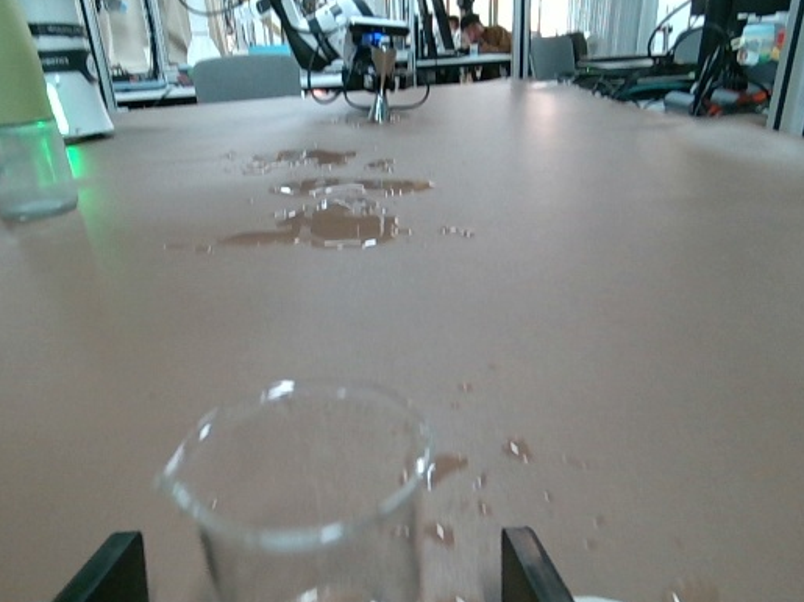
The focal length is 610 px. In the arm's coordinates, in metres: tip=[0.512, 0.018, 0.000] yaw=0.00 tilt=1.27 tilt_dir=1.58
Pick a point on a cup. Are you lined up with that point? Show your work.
Cup: at (297, 478)
Where the gripper would land if lowered vertically: (328, 562)
Offset right in the picture ≈ -0.012 m
Offset up in the picture ≈ 0.037 m
Picture right, in the arm's axes = (cos(yaw), sin(yaw)) = (cos(0.00), sin(0.00)) = (1.000, 0.000)
Picture up, in the arm's axes = (-sin(yaw), cos(yaw)) = (0.000, 1.000)
Move = offset right × picture right + offset up × picture up = -0.012 × (1.000, 0.000) + 0.037 × (0.000, 1.000) = (-0.012, 0.037) m
Target = tip + move = (0.512, 0.018) + (-0.012, 0.037) = (0.500, 0.055) m
Length of the move = √((-0.012)² + 0.037²) = 0.039 m
Lined up (within 0.02 m)? 0.039 ≥ 0.02, so no
